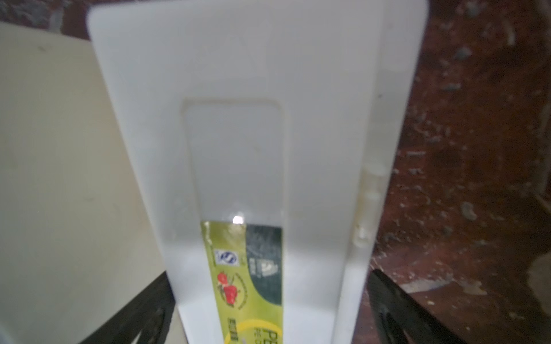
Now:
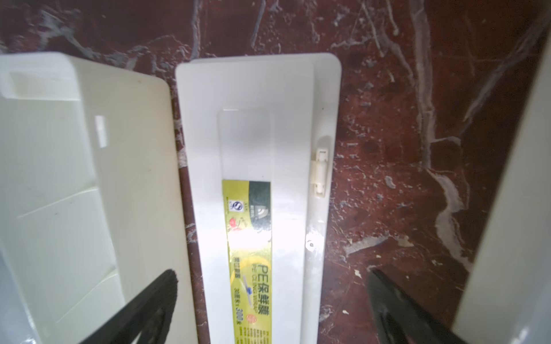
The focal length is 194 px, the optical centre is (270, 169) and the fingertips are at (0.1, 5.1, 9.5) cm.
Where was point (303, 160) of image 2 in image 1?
[347, 191]
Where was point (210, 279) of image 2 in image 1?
[197, 340]
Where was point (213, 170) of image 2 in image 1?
[185, 205]
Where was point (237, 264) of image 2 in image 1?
[233, 326]
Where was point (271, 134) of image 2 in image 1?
[287, 149]
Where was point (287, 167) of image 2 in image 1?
[314, 202]
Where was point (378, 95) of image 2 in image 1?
[478, 72]
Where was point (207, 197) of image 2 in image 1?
[180, 240]
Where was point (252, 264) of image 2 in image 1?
[255, 328]
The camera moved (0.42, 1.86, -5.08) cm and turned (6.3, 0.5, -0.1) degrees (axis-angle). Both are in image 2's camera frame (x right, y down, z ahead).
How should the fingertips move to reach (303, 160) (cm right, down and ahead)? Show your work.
In image 1: (347, 191)
Lens distortion: small
Without the rotation = (347, 191) rotated by (-6.3, -0.5, 0.1) degrees = (346, 213)
Parallax in y = 213 − 160 = 53 px
Pixels from centre = 213 − 169 = 44 px
Depth = (focal length × move down − pixels from centre × move ahead) ÷ parallax = (194 × 1.86 − 44 × (-5.08)) ÷ 53 = (360.84 − (-223.52)) ÷ 53 = 584.36 ÷ 53 = 11.0 cm
Right of the camera = (x − centre x) × depth ÷ focal length = (303 − 270) × 11.0 ÷ 194 = 1.9 cm
Down from the camera = (y − centre y) × depth ÷ focal length = (160 − 169) × 11.0 ÷ 194 = -0.5 cm
From the fingertips = (right, down, depth) − fingertips = (1.9, -0.5, 11.0) − (0.1, 5.1, 9.5) = (1.8, -5.6, 1.5) cm
Would closing now pinch that exact spot? no
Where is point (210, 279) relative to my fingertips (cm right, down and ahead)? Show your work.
In image 1: (197, 340)
Lens distortion: small
Without the rotation = (197, 340) rotated by (-6.3, -0.5, 0.1) degrees = (186, 383)
Parallax in y = 383 − 279 = 104 px
Pixels from centre = 383 − 169 = 214 px
Depth = (focal length × move down − pixels from centre × move ahead) ÷ parallax = (194 × 1.86 − 214 × (-5.08)) ÷ 104 = (360.84 − (-1087.12)) ÷ 104 = 1447.96 ÷ 104 = 13.9 cm
Right of the camera ≈ -4.3 cm
Down from the camera ≈ 7.4 cm
From the fingertips = (right, down, depth) − fingertips = (-4.3, 7.4, 13.9) − (0.1, 5.1, 9.5) = (-4.4, 2.3, 4.4) cm
Would closing now pinch that exact spot? no
